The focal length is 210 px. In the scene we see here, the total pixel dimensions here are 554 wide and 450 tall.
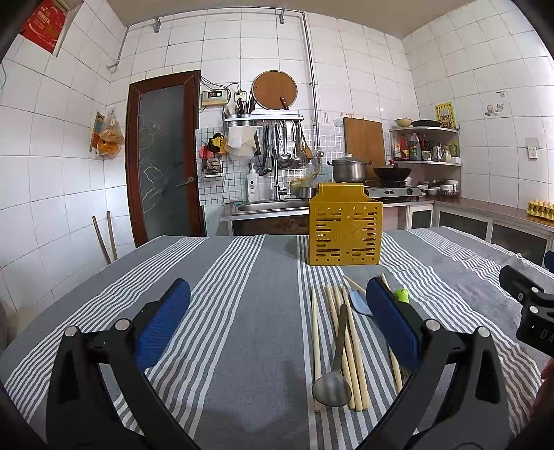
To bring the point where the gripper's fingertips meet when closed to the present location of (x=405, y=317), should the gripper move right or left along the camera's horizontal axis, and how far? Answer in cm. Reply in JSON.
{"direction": "right", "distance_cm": 5.1}

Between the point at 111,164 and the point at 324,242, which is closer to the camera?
the point at 324,242

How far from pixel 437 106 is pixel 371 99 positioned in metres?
0.774

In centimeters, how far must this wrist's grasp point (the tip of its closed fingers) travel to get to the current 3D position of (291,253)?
36.0

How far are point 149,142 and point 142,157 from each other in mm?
133

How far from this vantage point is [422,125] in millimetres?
1483

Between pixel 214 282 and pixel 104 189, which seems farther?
pixel 104 189

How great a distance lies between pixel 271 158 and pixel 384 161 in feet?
3.561

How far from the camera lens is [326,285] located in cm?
33.7

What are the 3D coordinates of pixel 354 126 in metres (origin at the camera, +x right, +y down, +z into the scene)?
(0.674, -0.821, 1.653)

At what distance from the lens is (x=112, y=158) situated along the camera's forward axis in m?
1.331

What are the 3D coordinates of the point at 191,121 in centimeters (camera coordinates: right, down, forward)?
(-65.1, -75.8, 142.8)

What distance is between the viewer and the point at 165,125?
55.32 inches

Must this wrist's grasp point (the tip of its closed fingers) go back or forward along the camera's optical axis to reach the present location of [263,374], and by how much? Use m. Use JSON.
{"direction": "forward", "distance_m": 0.039}

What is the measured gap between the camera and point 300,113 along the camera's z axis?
1.566m

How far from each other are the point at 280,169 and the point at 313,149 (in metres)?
0.339

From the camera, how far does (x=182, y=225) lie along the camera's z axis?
1.579m

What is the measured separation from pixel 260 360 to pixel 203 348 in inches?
2.68

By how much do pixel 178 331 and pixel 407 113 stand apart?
8.246ft

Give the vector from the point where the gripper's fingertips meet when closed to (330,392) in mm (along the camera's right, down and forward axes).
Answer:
(47, 117, 8)

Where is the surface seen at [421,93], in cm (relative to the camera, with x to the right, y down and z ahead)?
(161.2, -141.0, 166.4)

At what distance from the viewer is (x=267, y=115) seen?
4.777 ft

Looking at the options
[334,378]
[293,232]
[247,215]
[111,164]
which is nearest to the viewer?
[334,378]

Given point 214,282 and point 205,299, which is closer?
point 205,299

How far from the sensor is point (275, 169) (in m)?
1.482

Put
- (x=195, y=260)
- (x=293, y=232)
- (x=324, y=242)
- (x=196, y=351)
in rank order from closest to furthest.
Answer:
(x=196, y=351) < (x=324, y=242) < (x=195, y=260) < (x=293, y=232)

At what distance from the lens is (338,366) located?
0.170m
